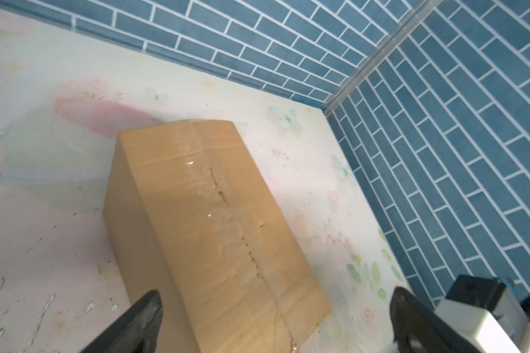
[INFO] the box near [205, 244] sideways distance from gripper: Left 6 centimetres.
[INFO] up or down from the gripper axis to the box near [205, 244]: Down.
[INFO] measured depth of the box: 20 centimetres.
